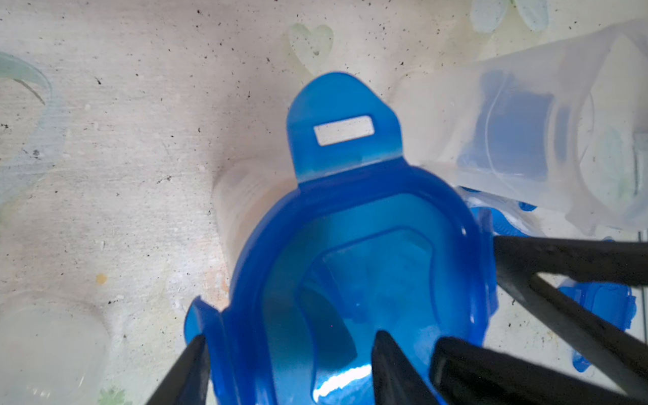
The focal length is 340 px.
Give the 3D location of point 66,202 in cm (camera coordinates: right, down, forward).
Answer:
(-15.3, 0.0, 18.9)

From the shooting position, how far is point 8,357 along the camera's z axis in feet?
0.633

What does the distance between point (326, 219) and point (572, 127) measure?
112mm

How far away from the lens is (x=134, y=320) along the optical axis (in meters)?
0.217

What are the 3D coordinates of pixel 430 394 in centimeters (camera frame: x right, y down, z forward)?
(2.2, 3.7, 7.8)

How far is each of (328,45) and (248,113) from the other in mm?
74

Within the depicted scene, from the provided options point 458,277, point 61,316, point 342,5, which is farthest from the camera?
point 342,5

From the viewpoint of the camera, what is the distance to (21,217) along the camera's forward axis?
0.597ft

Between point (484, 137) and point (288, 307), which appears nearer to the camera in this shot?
point (288, 307)

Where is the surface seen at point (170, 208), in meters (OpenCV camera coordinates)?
(-0.100, 0.003, 0.213)

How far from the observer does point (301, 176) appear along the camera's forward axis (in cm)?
9.3

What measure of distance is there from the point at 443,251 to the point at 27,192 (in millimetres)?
219

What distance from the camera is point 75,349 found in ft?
0.677

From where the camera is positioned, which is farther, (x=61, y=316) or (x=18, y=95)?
(x=61, y=316)

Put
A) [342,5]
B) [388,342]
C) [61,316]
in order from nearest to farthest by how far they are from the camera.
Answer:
[388,342], [61,316], [342,5]

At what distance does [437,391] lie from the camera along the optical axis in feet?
0.322

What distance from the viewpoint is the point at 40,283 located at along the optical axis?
0.192 metres

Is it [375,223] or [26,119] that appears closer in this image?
[375,223]

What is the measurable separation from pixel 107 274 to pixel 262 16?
184 mm

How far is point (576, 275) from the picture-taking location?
115 millimetres

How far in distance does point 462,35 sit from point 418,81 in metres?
0.059

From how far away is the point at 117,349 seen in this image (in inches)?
8.51

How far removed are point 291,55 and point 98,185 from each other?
0.478 feet
